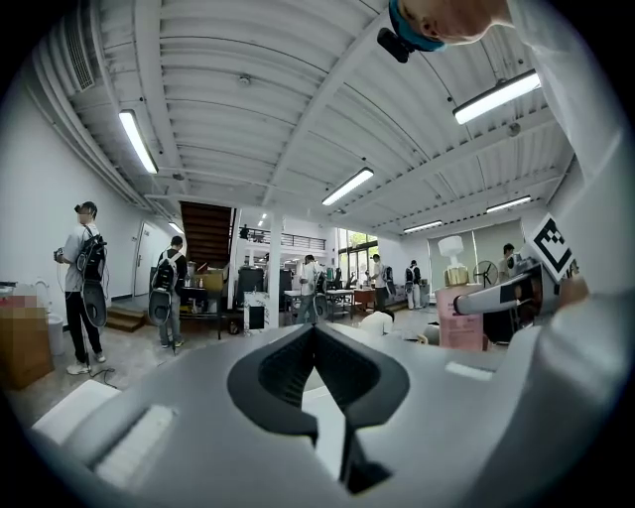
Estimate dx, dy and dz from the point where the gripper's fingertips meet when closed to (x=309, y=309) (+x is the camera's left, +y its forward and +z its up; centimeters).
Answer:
(12.9, 276.7, -110.4)

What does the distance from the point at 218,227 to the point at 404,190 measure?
4.580 meters

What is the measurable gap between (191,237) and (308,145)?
3731 millimetres

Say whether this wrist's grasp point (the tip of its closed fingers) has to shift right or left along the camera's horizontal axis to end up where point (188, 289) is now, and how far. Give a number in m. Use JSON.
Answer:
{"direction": "left", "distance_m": 2.058}

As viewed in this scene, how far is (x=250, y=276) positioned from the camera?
3135mm

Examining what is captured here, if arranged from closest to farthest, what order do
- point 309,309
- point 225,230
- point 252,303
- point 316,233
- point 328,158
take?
1. point 328,158
2. point 252,303
3. point 309,309
4. point 225,230
5. point 316,233

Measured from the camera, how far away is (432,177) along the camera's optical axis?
2.191m

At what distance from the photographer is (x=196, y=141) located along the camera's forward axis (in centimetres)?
147.0

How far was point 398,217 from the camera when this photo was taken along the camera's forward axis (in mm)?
4181

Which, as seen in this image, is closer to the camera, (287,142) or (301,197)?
(287,142)

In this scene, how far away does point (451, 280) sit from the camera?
167 mm

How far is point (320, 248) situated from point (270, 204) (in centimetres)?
257.4

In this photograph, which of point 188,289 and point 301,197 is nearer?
point 188,289

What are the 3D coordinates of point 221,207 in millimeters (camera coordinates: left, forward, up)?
(2325, 3310, 1085)

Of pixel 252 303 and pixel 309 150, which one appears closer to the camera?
pixel 309 150

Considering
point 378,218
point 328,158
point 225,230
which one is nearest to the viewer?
point 328,158

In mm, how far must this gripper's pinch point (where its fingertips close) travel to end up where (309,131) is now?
2141

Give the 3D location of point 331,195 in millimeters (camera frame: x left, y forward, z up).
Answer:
(-291, 2504, 964)

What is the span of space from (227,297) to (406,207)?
4.849 meters

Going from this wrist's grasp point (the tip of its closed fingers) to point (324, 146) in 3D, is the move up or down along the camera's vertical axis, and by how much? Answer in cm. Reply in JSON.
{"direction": "up", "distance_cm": 151.0}

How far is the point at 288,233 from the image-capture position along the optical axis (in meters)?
5.006

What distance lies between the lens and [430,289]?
15.613 ft

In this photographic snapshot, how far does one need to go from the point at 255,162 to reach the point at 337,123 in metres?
1.385

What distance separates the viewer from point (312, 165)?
221.7 centimetres

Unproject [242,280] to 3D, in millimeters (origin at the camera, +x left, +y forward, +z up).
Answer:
(1578, 3046, -633)

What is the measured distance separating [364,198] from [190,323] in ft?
15.110

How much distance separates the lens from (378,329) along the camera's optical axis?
159.0 cm
